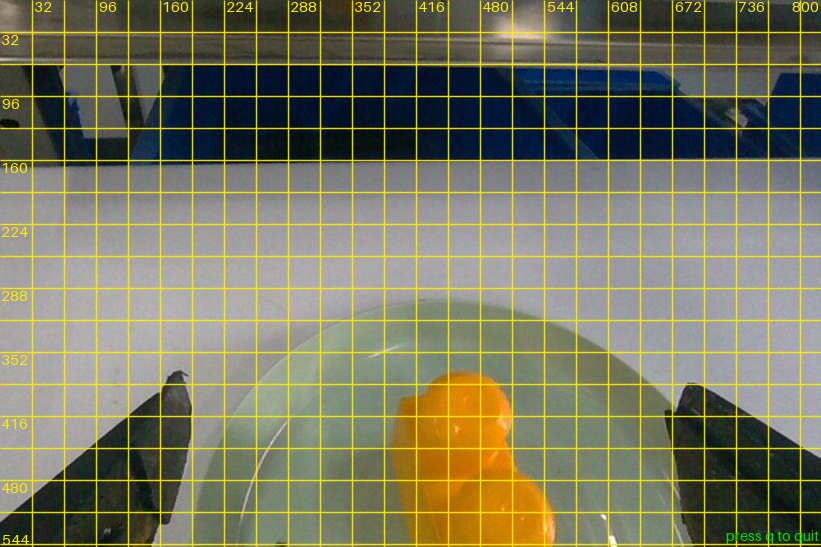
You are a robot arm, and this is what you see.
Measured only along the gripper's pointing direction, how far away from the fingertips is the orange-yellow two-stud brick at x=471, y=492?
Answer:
32 millimetres
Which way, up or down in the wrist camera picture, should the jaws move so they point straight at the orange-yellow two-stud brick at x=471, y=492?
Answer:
down
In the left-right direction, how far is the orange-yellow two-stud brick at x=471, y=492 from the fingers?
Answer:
15 millimetres to the right
